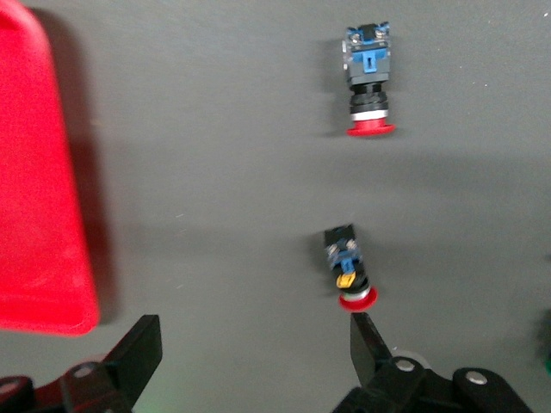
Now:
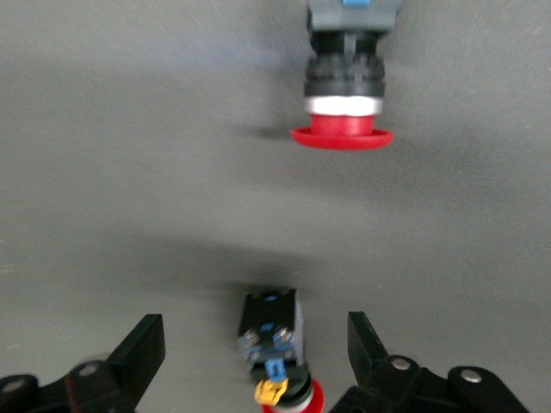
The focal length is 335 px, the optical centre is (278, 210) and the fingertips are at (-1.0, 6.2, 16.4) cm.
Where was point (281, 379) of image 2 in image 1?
[351, 272]
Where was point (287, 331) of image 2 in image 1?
[352, 240]
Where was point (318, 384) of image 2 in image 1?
[372, 286]
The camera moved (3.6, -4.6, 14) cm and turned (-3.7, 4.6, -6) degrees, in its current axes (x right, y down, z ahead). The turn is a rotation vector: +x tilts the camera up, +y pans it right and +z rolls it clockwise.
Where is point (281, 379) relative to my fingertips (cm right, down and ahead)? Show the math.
In image 1: (351, 272)
Lens distortion: small
Without the rotation = (351, 272) rotated by (3.7, -4.6, 6) degrees = (317, 255)
Disparity in y = 255 − 379 = -124 px
Pixels from centre = 255 − 210 = 45 px
Depth = (focal length × move down − pixels from centre × move ahead) / disparity = (335 × (-4.6) − 45 × 14) / (-124) = (-1541 − 630) / (-124) = -2171 / (-124) = 17.5 cm
Right of the camera ≈ 0.2 cm
Down from the camera ≈ 9.0 cm
Offset = (right, down, depth) − fingertips = (0.2, 9.0, 17.5) − (-1.0, 6.2, 16.4) = (1.2, 2.8, 1.1) cm
Between the fingers? no
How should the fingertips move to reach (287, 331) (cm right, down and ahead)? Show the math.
In image 1: (352, 240)
Lens distortion: small
Without the rotation = (352, 240) rotated by (3.7, -4.6, 6) degrees = (322, 224)
Disparity in y = 224 − 331 = -107 px
Pixels from centre = 224 − 210 = 14 px
Depth = (focal length × move down − pixels from centre × move ahead) / disparity = (335 × (-4.6) − 14 × 14) / (-107) = (-1541 − 196) / (-107) = -1737 / (-107) = 16.2 cm
Right of the camera = (x − centre x) × depth / focal length = (287 − 278) × 16.2 / 335 = 0.4 cm
Down from the camera = (y − centre y) × depth / focal length = (331 − 210) × 16.2 / 335 = 5.9 cm
Offset = (right, down, depth) − fingertips = (0.4, 5.9, 16.2) − (-1.0, 6.2, 16.4) = (1.4, -0.3, -0.2) cm
Between the fingers? yes
